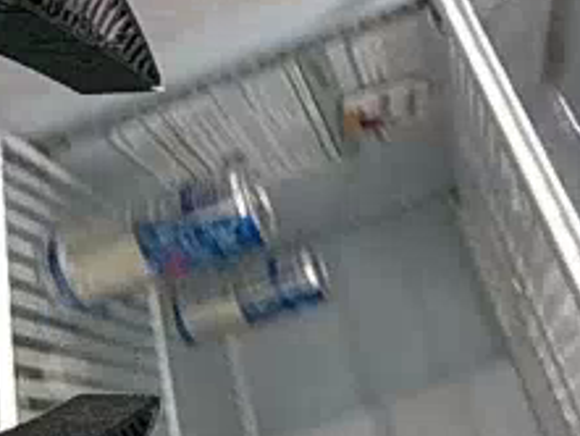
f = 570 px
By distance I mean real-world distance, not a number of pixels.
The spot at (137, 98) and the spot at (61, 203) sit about 9.1cm from each other.
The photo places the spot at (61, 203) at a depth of 41.1cm.
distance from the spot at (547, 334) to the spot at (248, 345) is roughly 34.5cm
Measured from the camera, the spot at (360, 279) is 62.3cm away.
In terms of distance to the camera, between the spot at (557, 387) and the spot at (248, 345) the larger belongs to the spot at (248, 345).
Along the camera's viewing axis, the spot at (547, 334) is 37.4cm out.
